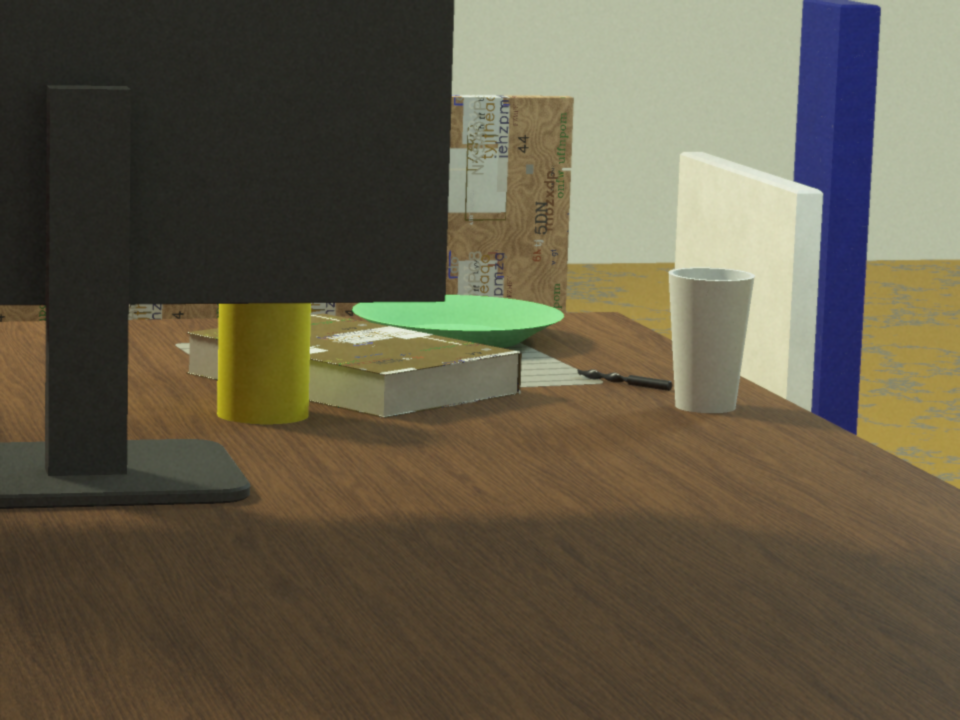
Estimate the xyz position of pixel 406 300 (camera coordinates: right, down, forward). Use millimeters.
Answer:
(-53, -43, 2060)

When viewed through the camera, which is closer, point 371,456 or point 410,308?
point 371,456

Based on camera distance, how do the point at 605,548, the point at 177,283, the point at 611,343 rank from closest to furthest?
the point at 605,548 < the point at 177,283 < the point at 611,343

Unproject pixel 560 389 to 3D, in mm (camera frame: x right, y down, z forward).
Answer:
(68, 25, 2418)

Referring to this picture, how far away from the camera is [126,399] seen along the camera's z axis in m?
1.997

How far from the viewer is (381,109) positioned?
203.0cm

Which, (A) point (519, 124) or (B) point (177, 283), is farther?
(A) point (519, 124)

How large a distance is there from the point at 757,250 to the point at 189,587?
2.172 metres

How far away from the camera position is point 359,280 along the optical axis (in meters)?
2.049

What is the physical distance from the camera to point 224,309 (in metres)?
2.238

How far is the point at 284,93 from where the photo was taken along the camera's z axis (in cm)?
201.1

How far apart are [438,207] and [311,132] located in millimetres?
108

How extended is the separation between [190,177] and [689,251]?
84.23 inches

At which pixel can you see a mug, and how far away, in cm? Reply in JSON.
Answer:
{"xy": [264, 362], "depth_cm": 222.9}

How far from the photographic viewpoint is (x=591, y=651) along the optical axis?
1.645m

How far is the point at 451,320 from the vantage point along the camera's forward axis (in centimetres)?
270.2

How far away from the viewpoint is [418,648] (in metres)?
1.639

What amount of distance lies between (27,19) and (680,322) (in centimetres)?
63.5
